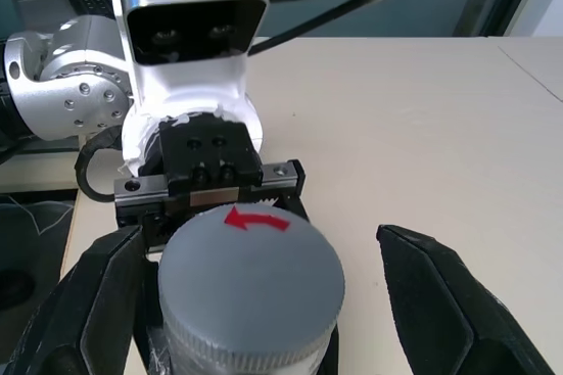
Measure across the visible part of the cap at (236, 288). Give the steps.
Physical span ≈ 4.8 cm
Edges: (159, 288), (343, 288)
Apparent span = 343 − 159 = 184 px
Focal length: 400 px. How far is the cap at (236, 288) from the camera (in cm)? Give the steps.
Distance = focal length × physical span ÷ apparent span = 400 × 4.8 ÷ 184 = 10.4 cm
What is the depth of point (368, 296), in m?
0.318
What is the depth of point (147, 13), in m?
0.128
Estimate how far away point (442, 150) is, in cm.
46.1
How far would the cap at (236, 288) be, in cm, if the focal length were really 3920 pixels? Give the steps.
Distance = focal length × physical span ÷ apparent span = 3920 × 4.8 ÷ 184 = 102.3 cm
